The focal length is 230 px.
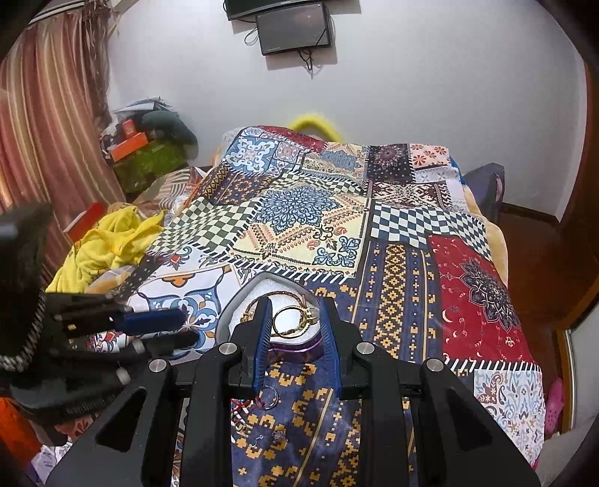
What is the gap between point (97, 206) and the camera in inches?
37.90

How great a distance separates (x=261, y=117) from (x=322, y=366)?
4.935 feet

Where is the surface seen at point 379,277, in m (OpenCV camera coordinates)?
(0.097, 0.033, 0.241)

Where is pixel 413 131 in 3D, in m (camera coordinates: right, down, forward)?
(0.707, -0.681, 1.092)

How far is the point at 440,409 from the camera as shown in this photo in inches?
1.75

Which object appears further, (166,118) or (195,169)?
(166,118)

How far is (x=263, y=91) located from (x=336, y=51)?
523mm

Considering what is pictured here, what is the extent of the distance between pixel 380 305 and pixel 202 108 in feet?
5.675

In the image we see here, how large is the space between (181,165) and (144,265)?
1580 mm

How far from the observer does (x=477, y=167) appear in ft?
3.436

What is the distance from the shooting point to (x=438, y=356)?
6.14 inches

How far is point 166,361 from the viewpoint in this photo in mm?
68

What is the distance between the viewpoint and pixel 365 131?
3.955ft

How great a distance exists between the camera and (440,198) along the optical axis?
481 mm

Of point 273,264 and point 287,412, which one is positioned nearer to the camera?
point 287,412

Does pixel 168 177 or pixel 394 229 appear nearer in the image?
pixel 394 229

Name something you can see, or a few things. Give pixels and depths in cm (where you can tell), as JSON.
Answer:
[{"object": "box", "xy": [240, 311], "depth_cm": 21.9}, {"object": "gold ring", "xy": [294, 320]}]

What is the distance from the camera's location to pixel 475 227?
1.094 feet
